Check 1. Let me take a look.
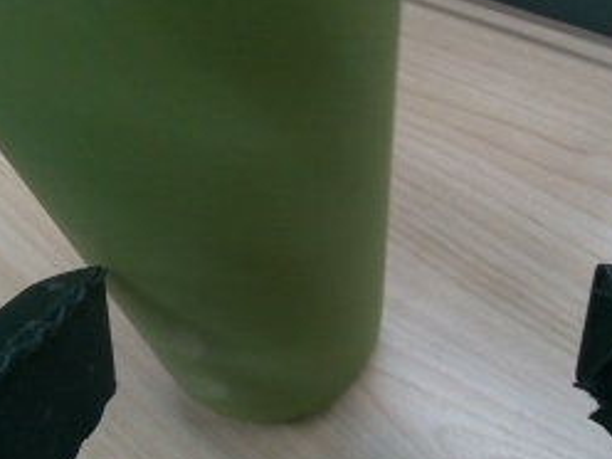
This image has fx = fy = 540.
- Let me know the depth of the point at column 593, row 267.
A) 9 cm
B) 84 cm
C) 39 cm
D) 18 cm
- D) 18 cm
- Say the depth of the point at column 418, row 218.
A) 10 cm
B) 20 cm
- B) 20 cm
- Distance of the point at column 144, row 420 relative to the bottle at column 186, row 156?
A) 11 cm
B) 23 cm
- A) 11 cm
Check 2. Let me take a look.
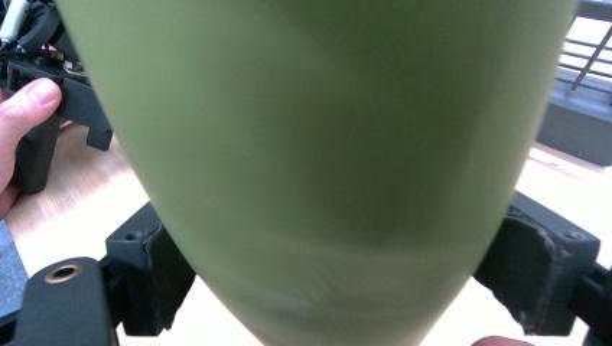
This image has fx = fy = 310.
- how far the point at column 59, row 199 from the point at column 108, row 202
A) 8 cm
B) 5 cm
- B) 5 cm
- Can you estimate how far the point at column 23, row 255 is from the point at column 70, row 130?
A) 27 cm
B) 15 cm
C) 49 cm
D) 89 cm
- B) 15 cm
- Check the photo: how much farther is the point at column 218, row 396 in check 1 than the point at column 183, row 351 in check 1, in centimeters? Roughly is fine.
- 2 cm
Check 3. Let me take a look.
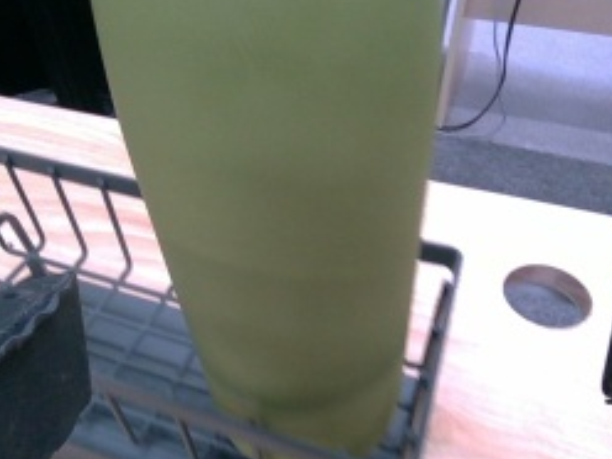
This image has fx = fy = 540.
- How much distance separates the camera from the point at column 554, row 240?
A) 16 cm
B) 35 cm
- B) 35 cm
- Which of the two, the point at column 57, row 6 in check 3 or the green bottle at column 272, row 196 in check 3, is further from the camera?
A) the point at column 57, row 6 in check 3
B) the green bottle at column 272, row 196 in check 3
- A) the point at column 57, row 6 in check 3
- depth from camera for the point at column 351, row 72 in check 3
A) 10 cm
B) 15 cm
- A) 10 cm
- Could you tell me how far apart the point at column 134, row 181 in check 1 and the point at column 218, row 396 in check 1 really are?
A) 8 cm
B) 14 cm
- A) 8 cm
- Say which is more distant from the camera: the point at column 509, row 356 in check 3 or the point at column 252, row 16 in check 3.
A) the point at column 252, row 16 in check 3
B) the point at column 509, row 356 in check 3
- B) the point at column 509, row 356 in check 3
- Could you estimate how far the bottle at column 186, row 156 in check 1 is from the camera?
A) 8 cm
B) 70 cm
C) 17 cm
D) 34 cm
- A) 8 cm
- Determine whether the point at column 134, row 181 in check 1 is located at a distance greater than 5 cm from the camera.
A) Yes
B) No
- A) Yes
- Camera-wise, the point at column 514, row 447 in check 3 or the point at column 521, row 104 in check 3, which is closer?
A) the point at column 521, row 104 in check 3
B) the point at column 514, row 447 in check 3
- B) the point at column 514, row 447 in check 3
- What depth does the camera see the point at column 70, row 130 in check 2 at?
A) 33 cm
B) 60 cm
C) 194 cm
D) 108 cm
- A) 33 cm
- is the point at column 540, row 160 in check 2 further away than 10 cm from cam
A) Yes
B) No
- A) Yes
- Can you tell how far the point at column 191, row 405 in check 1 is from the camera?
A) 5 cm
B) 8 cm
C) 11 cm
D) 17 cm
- D) 17 cm
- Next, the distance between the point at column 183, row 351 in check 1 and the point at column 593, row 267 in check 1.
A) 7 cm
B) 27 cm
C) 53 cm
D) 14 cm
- D) 14 cm
